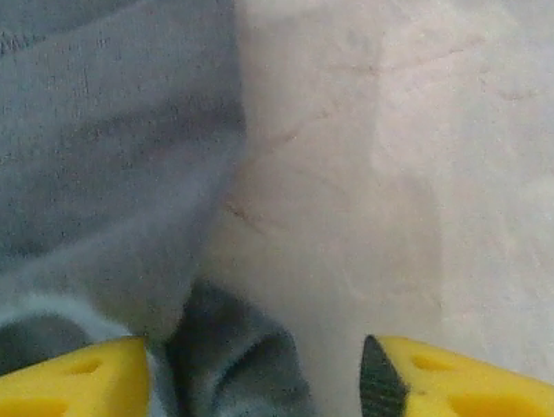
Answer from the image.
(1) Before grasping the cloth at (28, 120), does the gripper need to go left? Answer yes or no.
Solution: Yes
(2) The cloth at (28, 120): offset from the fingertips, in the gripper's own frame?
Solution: 4.2 cm to the left; 3.5 cm up; 2.4 cm forward
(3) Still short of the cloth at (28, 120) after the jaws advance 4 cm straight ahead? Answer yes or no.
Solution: No
